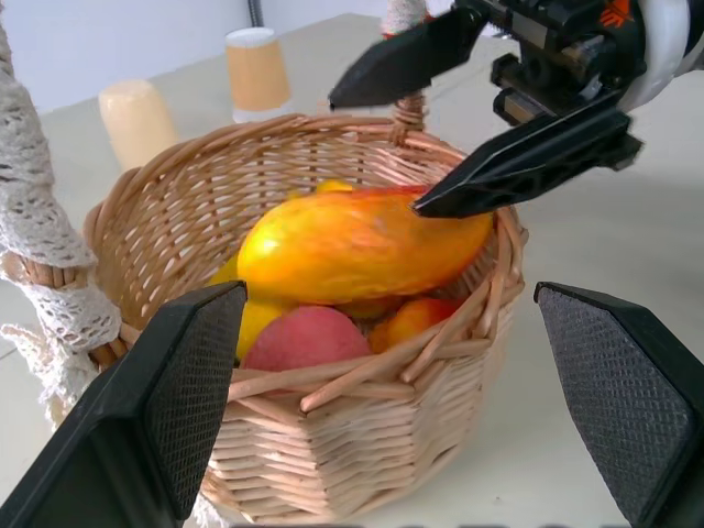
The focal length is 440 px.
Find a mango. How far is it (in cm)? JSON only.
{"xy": [363, 241], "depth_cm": 18.2}
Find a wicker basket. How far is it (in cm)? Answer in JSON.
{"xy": [363, 440], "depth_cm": 14.6}
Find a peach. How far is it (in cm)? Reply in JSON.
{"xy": [305, 337], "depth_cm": 18.2}
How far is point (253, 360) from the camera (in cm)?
18.4
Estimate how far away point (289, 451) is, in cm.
13.9
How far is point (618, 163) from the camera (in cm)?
14.8
